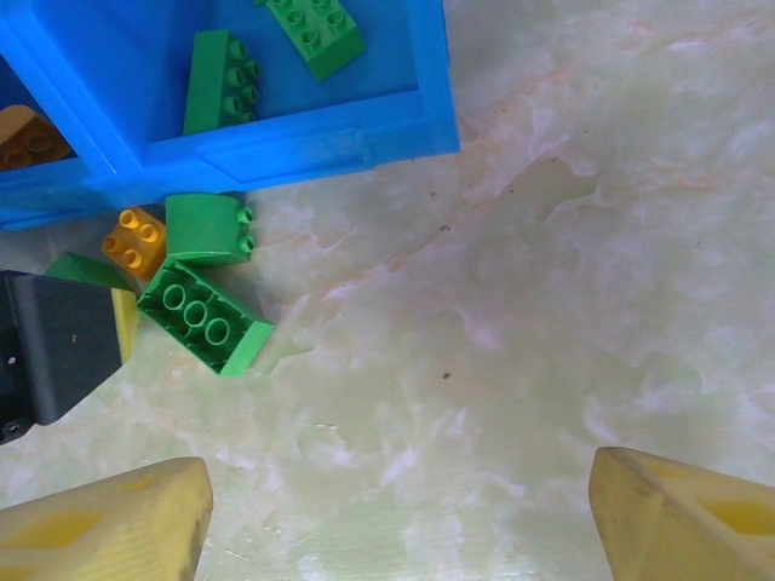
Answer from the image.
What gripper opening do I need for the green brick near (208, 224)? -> 40 millimeters
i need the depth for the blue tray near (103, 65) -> 194 millimeters
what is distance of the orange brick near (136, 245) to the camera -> 250 millimeters
